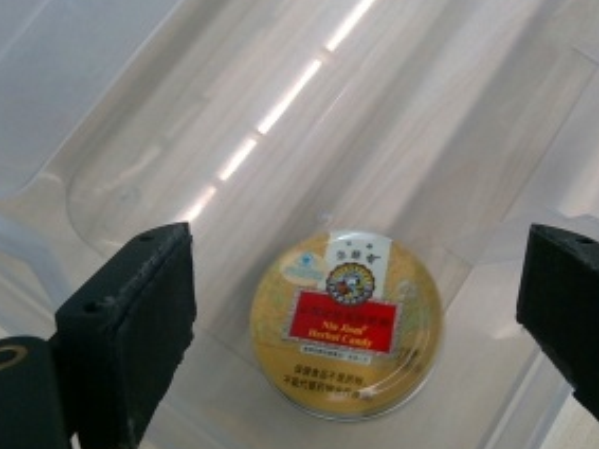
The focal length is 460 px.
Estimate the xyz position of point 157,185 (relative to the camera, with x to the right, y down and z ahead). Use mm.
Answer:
(-65, -18, 215)

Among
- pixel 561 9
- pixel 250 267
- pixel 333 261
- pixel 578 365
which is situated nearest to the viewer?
pixel 578 365

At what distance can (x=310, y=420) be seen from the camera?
0.20 m

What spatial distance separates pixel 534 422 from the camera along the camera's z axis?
0.639ft

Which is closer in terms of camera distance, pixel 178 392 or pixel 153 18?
pixel 178 392

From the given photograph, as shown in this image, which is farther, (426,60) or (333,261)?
(426,60)

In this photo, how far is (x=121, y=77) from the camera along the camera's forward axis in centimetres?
22.5

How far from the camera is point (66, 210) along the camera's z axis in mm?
214

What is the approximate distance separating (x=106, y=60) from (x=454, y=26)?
17.3 centimetres

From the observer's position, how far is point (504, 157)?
8.46 inches

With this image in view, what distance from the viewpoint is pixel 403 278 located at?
0.18 meters

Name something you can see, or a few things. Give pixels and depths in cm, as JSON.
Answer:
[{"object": "round tin", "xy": [350, 320], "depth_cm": 17.7}, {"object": "bin", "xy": [28, 96], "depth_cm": 22.4}]

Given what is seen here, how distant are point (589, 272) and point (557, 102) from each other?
0.575 ft

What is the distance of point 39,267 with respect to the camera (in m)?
0.21

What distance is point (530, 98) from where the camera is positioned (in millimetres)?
220

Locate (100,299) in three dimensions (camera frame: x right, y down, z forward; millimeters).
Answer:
(-30, 11, 70)

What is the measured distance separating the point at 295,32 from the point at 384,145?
2.85 inches

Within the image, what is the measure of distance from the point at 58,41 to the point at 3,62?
0.03m
